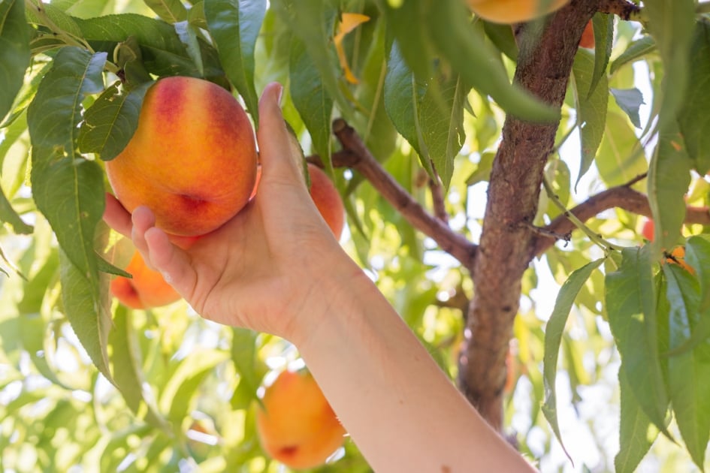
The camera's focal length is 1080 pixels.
Tell me the width of the ripe peach at column 187, row 158 in the real world.
Answer: 8.2 cm
Find the distance between the ripe peach at column 187, row 158 and the green leaf at column 61, row 157.
Answer: 8.0 cm
